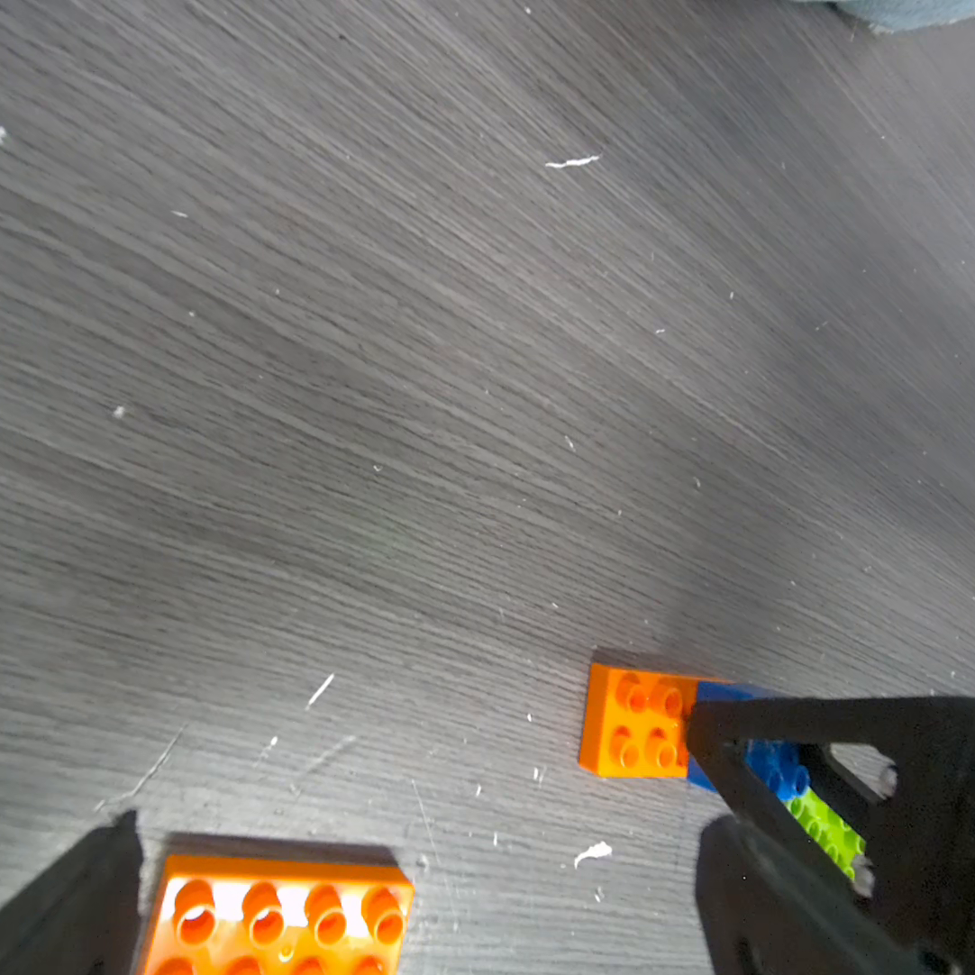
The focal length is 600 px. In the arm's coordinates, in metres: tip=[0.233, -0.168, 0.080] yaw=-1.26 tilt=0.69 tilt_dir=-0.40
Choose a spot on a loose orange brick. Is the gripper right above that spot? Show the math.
Loose orange brick: at (273, 941)
Spot straight below the gripper: (282, 743)
Error right in the picture: about -0.005 m
Error up in the picture: about -0.039 m
Picture right, in the arm's axes = (cos(yaw), sin(yaw)) = (cos(-1.26), sin(-1.26)) = (0.306, -0.952)
Picture up, in the arm's axes = (-sin(yaw), cos(yaw)) = (0.952, 0.306)
Move = error right * picture right + error up * picture up = -0.005 * (0.306, -0.952) + (-0.039) * (0.952, 0.306) = (-0.039, -0.007) m
New position = tip + move = (0.233, -0.168) + (-0.039, -0.007) = (0.194, -0.175) m
Length of the move = sqrt((-0.039)^2 + (-0.007)^2) = 0.040 m
Lined up (within 0.02 m)? 0.040 >= 0.02, so no
